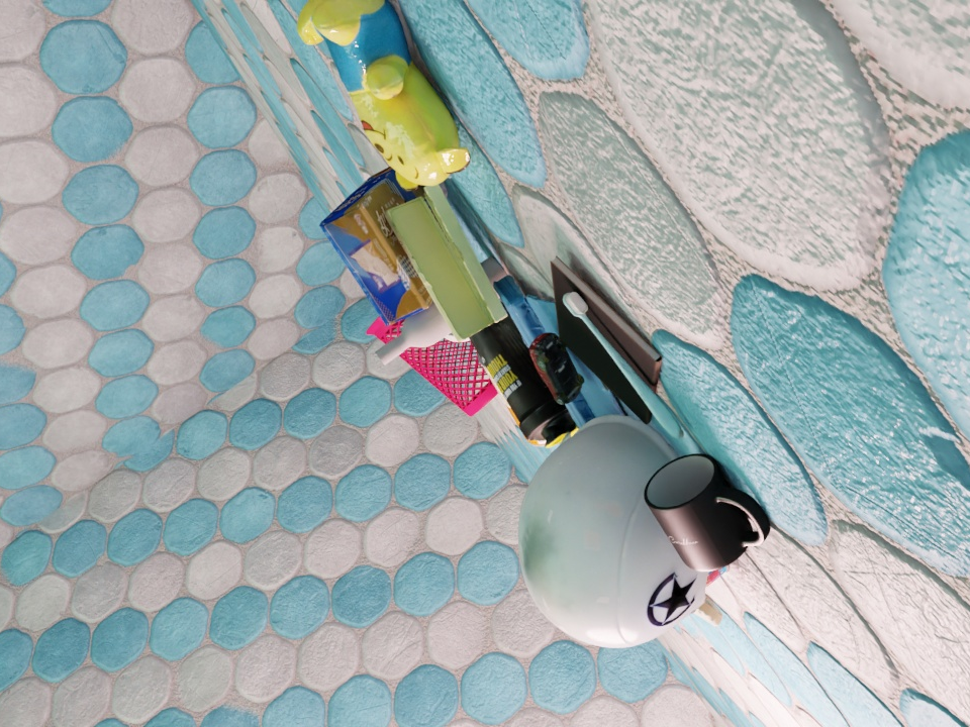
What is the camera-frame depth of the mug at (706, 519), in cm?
89.9
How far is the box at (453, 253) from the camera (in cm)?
115.3
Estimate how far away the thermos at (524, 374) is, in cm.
133.1
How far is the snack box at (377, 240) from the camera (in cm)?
122.2
